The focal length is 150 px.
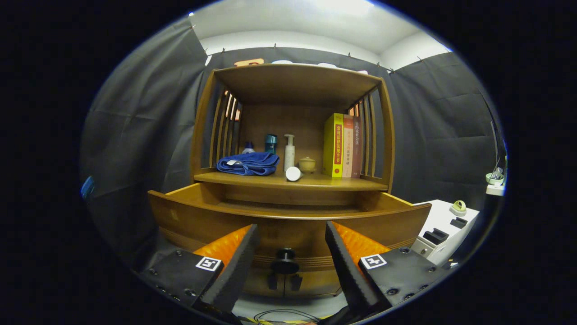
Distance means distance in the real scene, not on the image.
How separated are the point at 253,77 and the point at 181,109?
877 mm

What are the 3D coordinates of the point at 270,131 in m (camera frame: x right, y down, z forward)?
(-0.116, -0.224, 0.747)

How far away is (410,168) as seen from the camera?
127.4cm

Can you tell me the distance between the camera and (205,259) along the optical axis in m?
0.065

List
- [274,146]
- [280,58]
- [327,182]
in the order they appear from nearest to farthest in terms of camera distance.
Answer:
[327,182] < [274,146] < [280,58]

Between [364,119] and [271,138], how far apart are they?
445 millimetres

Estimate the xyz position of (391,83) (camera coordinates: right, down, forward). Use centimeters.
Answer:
(137.7, -135.5, 135.0)

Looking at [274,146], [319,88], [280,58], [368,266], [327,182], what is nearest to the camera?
[368,266]

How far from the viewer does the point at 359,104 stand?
1.945 feet

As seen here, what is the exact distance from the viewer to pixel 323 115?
751 millimetres

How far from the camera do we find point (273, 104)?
0.734 meters

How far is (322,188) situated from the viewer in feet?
1.185

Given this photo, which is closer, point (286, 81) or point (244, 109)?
point (286, 81)

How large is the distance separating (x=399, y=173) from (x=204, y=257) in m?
1.706

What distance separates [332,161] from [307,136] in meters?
0.254

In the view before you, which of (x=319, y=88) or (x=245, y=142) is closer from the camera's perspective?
(x=319, y=88)

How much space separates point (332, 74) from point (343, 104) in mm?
297

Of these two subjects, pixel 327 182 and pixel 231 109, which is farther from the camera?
pixel 231 109

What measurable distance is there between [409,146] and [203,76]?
2.442 meters

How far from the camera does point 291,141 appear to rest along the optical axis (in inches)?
26.54

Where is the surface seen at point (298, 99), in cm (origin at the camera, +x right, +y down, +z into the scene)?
(2.6, -39.0, 65.8)

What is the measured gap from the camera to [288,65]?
364 millimetres

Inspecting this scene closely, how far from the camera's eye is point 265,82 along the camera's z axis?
487 mm
